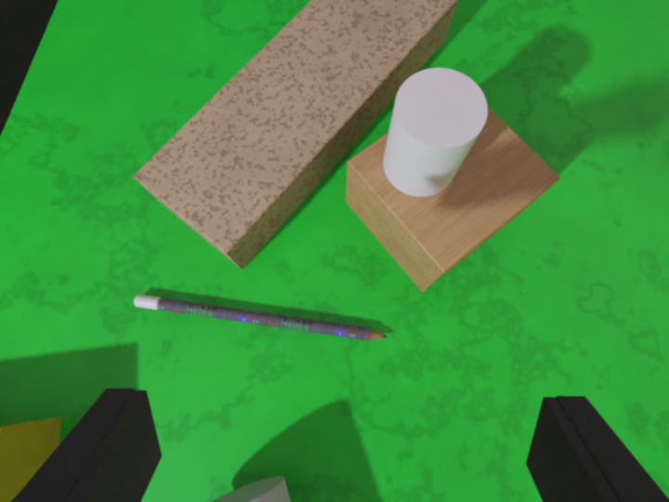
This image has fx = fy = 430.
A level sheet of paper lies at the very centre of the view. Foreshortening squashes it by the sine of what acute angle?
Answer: Approx. 74°
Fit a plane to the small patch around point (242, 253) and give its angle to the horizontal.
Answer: Approx. 90°
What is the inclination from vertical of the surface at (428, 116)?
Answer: Approx. 90°
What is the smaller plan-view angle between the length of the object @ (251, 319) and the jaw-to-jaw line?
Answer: Approx. 7°
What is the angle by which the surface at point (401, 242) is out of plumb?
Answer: Approx. 0°
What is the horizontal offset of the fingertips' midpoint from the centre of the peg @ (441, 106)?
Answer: Approx. 119 mm
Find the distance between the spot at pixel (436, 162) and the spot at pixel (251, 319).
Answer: Approx. 134 mm
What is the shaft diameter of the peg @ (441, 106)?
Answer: Approx. 36 mm
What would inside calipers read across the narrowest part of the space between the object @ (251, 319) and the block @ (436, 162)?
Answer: Approx. 34 mm
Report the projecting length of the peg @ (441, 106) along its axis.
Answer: Approx. 47 mm
